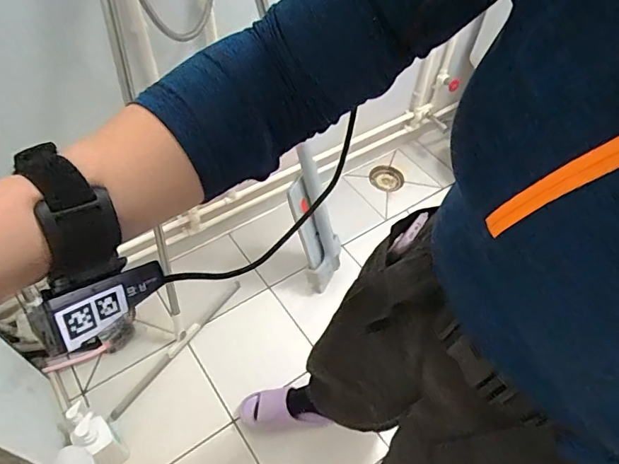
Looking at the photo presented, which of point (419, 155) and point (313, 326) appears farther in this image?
point (419, 155)

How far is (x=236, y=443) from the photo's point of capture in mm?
1247

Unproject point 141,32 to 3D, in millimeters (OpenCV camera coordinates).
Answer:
(-375, -444, 1025)

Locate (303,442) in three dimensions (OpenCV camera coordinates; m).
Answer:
(-0.015, 0.561, 1.227)

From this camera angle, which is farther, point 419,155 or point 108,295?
point 419,155

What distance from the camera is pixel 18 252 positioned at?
0.22 m

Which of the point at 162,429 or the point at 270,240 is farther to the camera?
the point at 270,240

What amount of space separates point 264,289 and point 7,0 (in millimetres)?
1002

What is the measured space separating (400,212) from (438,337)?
136.2 cm

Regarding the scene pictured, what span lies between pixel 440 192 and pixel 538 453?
4.735 ft

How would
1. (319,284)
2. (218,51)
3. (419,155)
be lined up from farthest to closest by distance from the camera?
(419,155) > (319,284) > (218,51)

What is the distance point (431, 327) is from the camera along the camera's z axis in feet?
1.37

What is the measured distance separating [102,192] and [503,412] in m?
0.34

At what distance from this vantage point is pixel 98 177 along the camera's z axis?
0.25 m

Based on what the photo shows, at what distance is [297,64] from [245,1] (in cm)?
88.2

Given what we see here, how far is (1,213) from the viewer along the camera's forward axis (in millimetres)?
222

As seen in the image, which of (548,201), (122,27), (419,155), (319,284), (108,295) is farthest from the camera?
(419,155)

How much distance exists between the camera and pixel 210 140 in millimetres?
290

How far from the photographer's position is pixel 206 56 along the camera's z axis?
0.965 feet

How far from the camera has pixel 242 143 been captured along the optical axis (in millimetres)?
304

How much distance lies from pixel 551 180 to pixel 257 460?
1180 millimetres

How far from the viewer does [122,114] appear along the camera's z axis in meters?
0.27

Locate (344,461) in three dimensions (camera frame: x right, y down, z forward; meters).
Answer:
(0.094, 0.609, 1.222)
